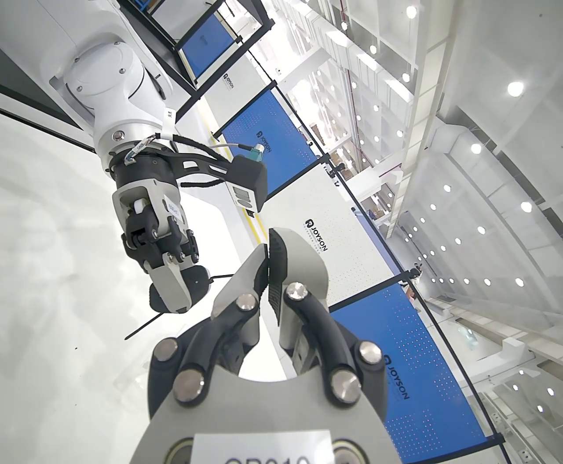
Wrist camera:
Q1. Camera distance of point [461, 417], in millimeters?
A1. ~1481 mm.

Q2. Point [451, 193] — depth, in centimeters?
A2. ~463.8 cm.

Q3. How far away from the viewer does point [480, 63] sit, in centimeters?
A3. ~292.7 cm.

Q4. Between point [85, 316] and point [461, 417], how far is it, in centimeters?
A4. ~246.1 cm.

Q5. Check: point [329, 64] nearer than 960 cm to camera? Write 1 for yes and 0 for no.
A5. 1

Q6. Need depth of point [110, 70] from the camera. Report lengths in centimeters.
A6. ~21.5 cm.

